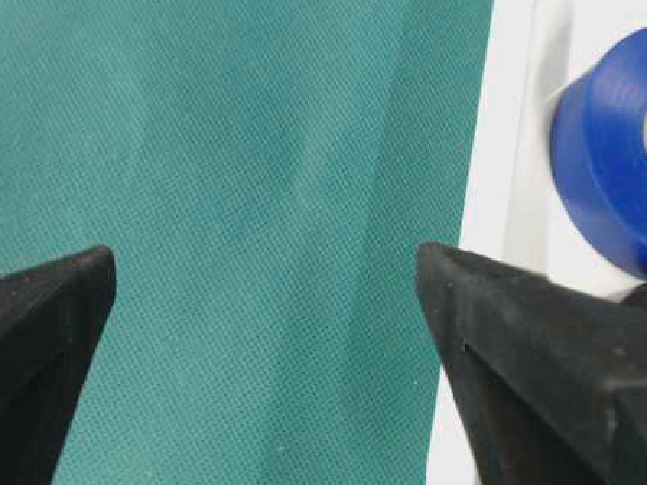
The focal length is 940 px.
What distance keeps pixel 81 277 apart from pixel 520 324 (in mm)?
64

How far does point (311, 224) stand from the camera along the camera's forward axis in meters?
0.256

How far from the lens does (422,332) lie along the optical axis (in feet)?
0.845

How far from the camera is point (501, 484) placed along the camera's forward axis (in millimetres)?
122

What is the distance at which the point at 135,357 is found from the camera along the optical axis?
9.24 inches

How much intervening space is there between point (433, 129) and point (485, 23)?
0.131 ft

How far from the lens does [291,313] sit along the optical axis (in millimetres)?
249

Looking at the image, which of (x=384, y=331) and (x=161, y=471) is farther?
(x=384, y=331)

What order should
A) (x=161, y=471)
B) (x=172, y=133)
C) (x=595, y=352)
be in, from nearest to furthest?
(x=595, y=352)
(x=161, y=471)
(x=172, y=133)

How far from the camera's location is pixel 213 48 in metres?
0.261

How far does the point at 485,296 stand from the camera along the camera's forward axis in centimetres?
12.3

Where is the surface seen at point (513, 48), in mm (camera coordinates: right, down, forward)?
(47, -49, 238)

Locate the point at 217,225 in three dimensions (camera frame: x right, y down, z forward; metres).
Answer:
(-0.028, -0.004, 0.249)

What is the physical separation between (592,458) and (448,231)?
17.5cm

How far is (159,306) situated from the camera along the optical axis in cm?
23.9

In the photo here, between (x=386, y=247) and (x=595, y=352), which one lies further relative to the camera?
(x=386, y=247)

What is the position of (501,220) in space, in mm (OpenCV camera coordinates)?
(42, -5, 226)

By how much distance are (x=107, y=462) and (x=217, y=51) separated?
4.54 inches

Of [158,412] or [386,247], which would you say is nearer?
[158,412]

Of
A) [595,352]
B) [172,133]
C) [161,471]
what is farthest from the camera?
[172,133]

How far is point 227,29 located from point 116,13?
3.1 centimetres

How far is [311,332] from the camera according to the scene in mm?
249

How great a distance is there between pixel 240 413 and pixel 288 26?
111 millimetres
